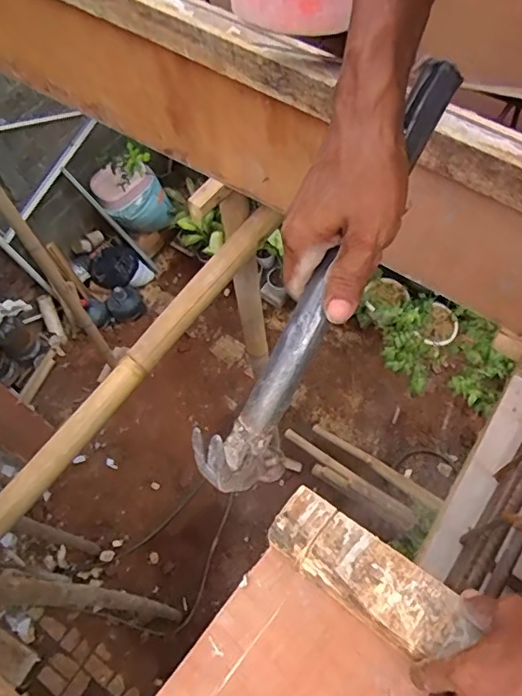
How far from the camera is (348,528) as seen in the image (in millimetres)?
461

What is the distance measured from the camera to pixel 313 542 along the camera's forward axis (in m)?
0.461

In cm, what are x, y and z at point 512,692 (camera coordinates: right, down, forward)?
(14.6, 20.0, 31.2)

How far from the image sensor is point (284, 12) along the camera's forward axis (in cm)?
71.5

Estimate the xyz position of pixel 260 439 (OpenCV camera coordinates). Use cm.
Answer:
(0.0, 6.0, 35.0)

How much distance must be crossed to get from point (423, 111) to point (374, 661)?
1.360ft

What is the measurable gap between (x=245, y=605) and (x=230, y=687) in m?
0.063

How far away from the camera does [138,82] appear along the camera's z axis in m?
0.997

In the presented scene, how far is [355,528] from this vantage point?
45.9cm

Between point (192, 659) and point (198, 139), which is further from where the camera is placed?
point (198, 139)

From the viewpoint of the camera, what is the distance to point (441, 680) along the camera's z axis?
13.69 inches

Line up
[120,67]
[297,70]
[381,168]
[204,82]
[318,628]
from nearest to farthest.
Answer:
[381,168] → [318,628] → [297,70] → [204,82] → [120,67]

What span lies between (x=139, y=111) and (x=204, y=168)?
0.165 meters

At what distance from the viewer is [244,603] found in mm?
480

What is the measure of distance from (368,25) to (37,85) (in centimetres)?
118.7

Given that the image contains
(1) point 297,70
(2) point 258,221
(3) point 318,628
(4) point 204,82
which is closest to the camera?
(3) point 318,628

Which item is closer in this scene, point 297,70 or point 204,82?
point 297,70

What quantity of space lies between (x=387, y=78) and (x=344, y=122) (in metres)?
0.030

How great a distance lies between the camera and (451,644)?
39.5 centimetres

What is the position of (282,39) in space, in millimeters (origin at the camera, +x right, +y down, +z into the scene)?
(29, -416, 725)

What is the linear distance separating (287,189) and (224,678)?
79.4cm

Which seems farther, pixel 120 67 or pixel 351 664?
pixel 120 67

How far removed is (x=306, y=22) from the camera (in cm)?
71.4
